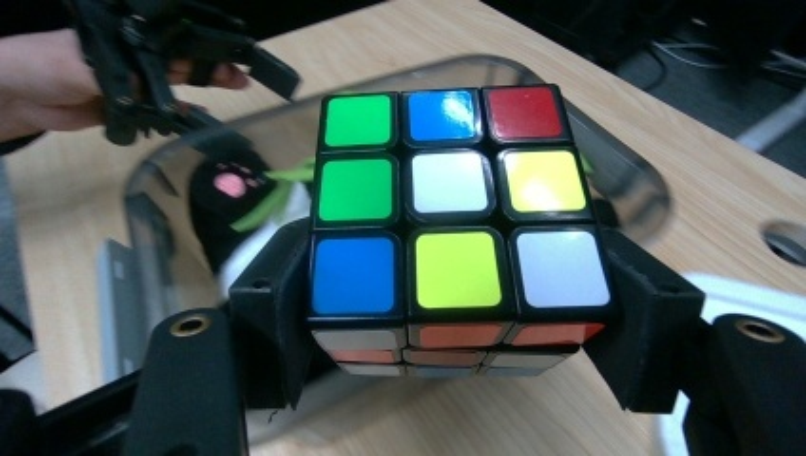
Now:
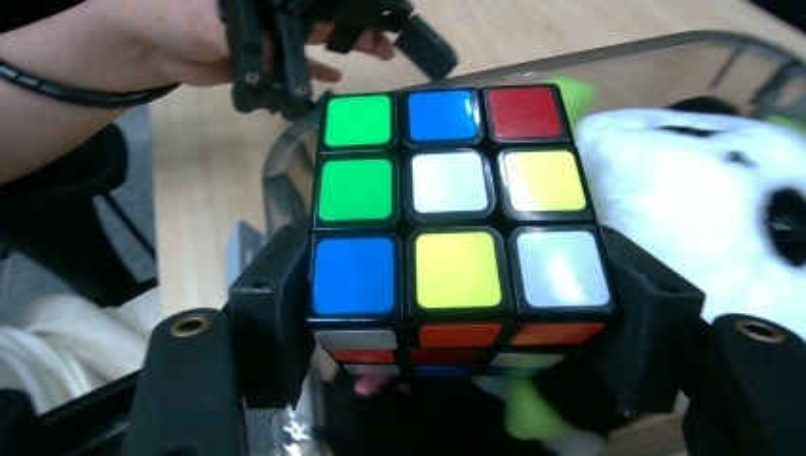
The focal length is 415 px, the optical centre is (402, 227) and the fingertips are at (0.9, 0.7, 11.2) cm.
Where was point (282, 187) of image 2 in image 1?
[143, 203]
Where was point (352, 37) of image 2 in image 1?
[208, 70]
